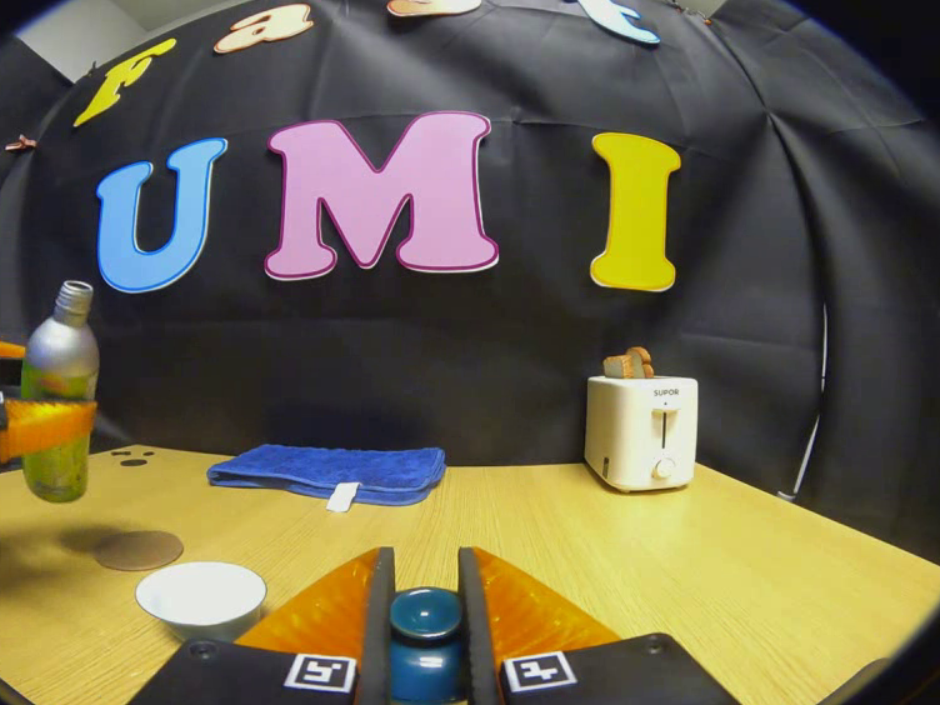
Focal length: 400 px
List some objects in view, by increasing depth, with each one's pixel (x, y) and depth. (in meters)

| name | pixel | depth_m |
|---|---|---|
| brown round coaster | [134, 550] | 0.288 |
| white toaster | [641, 433] | 0.436 |
| blue towel | [404, 476] | 0.549 |
| yellow letter | [633, 256] | 0.553 |
| pink letter | [431, 168] | 0.560 |
| blue letter | [126, 268] | 0.631 |

